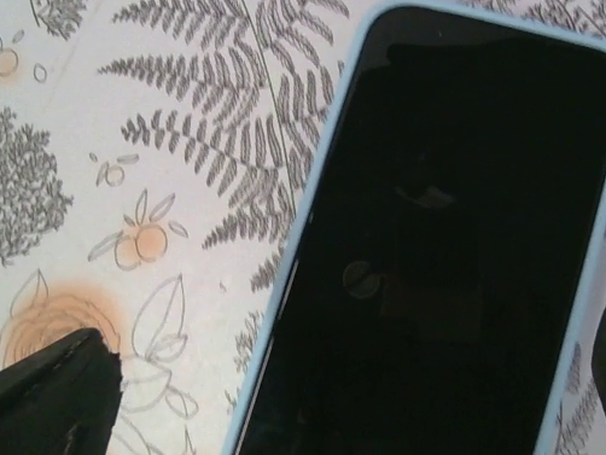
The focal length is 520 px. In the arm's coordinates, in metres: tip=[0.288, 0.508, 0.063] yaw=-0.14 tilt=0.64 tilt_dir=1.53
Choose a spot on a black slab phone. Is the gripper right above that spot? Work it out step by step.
Black slab phone: pixel (444, 238)
Going straight down, the gripper lands at: (380, 331)
Gap right in the picture ≈ 0.017 m
Gap up in the picture ≈ 0.024 m
Picture right, in the arm's axes = (cos(yaw), sin(yaw)) = (cos(-0.14), sin(-0.14)) = (0.990, -0.140)
Picture up, in the arm's axes = (-sin(yaw), cos(yaw)) = (0.140, 0.990)
Move = gap right × picture right + gap up × picture up = 0.017 × (0.990, -0.140) + 0.024 × (0.140, 0.990) = (0.020, 0.021) m
New position = tip + move = (0.288, 0.508) + (0.020, 0.021) = (0.308, 0.529) m
Length of the move = √(0.020² + 0.021²) = 0.029 m
Lined up (within 0.02 m)? 0.029 ≥ 0.02, so no
